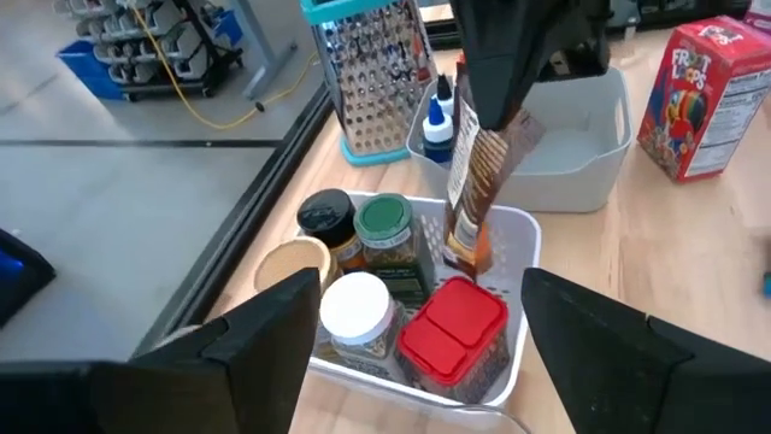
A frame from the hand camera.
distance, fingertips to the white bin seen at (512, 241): 8.6 in
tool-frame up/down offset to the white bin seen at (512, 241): down: 2.6 in
